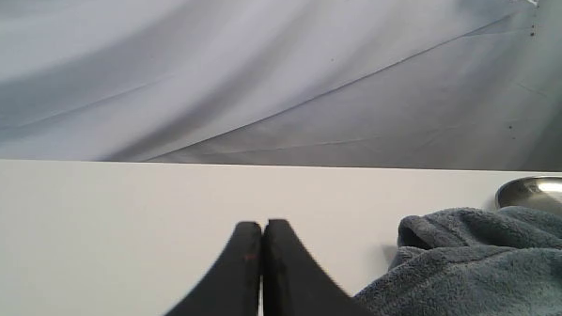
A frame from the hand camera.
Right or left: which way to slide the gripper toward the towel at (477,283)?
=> Right.
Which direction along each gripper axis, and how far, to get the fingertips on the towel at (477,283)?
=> 10.3 centimeters to the right, 6.8 centimeters down, 8.7 centimeters forward.
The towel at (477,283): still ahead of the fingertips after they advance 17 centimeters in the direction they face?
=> No.
